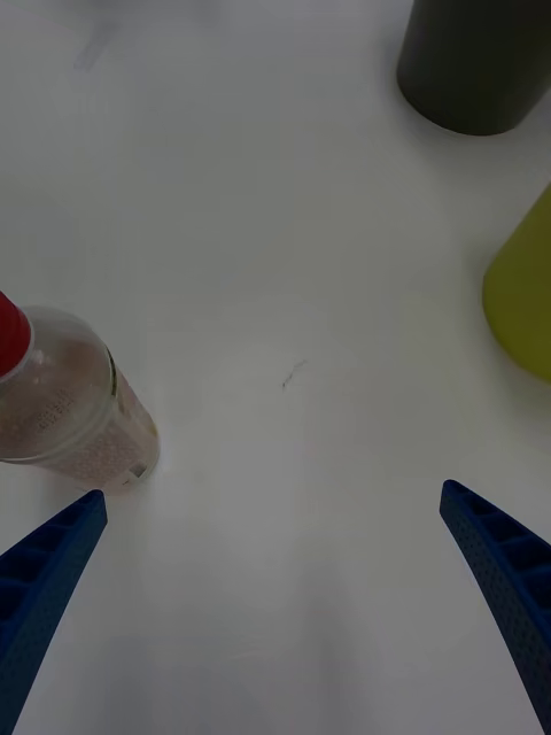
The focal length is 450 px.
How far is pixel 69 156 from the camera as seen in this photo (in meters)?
0.402

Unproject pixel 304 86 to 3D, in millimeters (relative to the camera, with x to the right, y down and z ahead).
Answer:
(36, -299, 469)

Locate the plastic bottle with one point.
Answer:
(72, 414)

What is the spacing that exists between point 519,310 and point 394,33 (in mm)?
378

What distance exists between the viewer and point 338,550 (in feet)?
1.017

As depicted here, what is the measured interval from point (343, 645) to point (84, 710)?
0.524 ft

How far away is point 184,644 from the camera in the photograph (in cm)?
27.8

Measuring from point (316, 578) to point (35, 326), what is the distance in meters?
0.238

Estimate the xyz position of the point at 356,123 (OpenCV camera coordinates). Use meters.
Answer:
(0.088, -0.253, 0.458)

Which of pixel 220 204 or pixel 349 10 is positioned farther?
pixel 349 10

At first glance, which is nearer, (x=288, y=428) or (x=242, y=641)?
(x=242, y=641)

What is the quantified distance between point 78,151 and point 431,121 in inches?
13.97

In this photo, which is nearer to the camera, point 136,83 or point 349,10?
point 136,83

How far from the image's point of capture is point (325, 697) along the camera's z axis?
278 mm

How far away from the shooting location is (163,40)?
469 mm

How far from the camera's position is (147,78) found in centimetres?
44.7

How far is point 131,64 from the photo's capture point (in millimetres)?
451

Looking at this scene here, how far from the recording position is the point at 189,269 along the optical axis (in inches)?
14.73
